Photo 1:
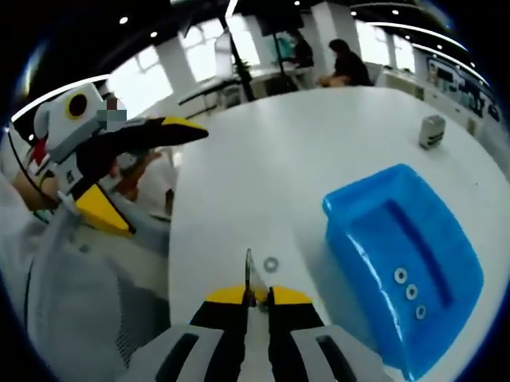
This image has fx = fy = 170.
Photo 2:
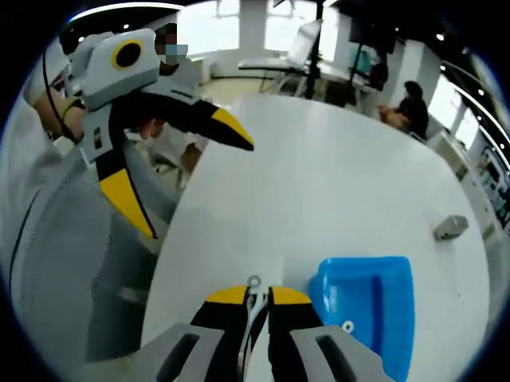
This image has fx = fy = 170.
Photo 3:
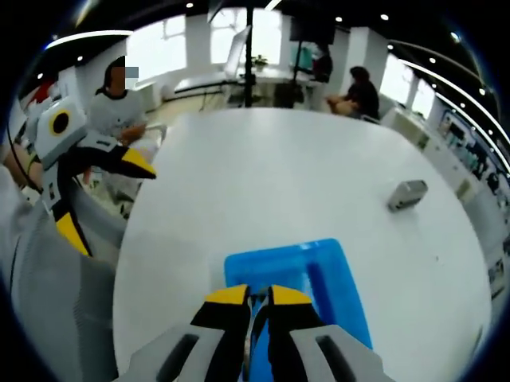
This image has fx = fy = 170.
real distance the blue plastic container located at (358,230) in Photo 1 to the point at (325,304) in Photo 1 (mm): 83
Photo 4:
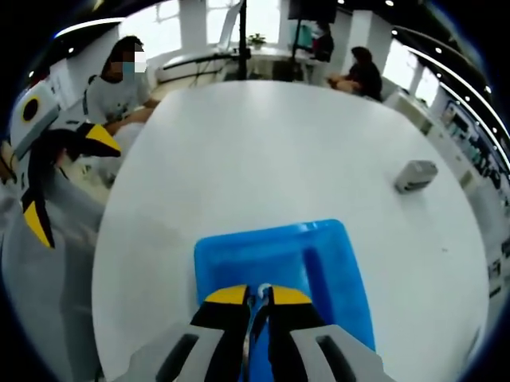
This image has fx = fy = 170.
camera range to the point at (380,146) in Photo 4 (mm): 314
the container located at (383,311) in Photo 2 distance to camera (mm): 135
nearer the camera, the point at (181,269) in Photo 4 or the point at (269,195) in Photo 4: point at (181,269) in Photo 4
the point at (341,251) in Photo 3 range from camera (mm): 159
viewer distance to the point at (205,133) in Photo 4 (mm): 281
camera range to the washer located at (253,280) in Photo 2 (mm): 170
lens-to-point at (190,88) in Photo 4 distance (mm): 449
